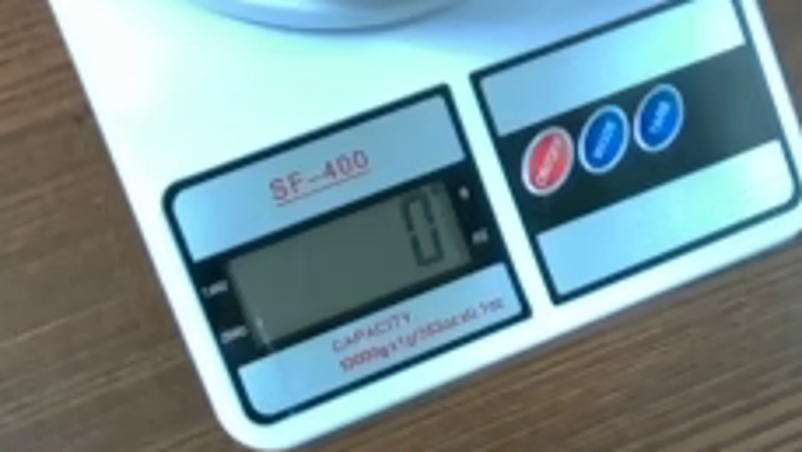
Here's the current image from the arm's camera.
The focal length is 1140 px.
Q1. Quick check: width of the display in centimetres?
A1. 1.9 cm

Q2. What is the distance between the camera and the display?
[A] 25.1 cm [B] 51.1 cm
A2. [A]

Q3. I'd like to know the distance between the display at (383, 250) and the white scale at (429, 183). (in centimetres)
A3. 1.8 cm

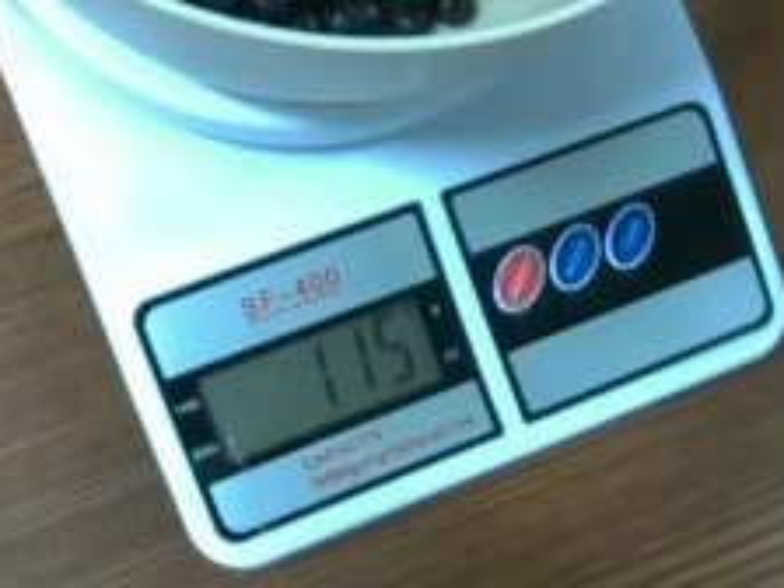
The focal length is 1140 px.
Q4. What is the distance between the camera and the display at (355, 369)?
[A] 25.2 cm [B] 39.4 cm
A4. [A]

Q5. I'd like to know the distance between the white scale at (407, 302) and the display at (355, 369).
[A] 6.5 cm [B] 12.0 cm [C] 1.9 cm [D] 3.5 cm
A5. [C]

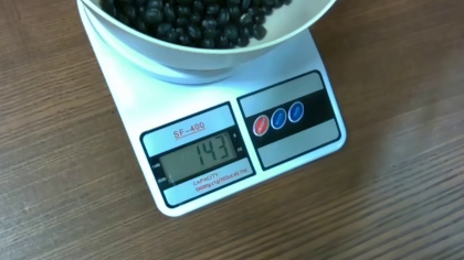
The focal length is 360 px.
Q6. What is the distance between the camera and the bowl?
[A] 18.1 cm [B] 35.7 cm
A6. [A]

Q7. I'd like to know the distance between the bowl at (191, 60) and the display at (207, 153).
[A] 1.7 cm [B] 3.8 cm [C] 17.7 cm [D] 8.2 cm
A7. [D]

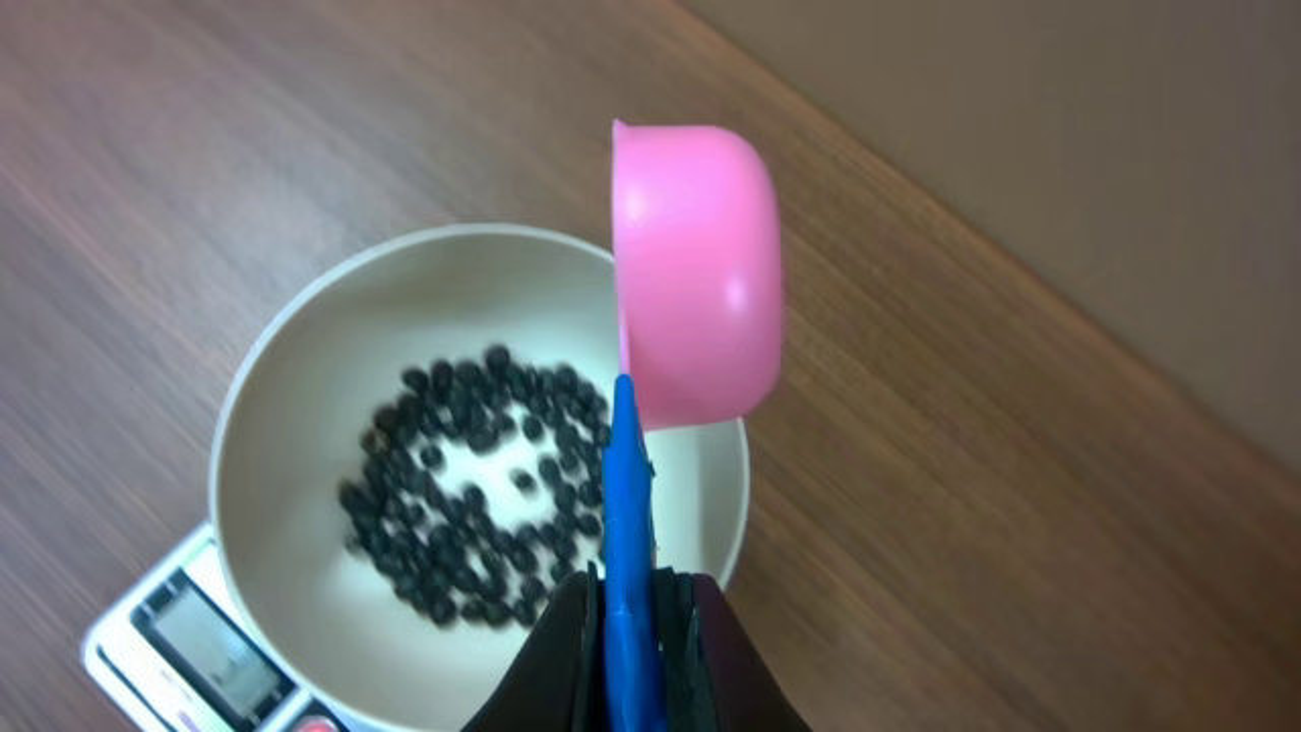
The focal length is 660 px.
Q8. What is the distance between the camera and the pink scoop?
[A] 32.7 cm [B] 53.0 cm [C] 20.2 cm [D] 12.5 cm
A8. [D]

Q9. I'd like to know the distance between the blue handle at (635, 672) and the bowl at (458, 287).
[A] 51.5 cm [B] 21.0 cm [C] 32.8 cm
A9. [B]

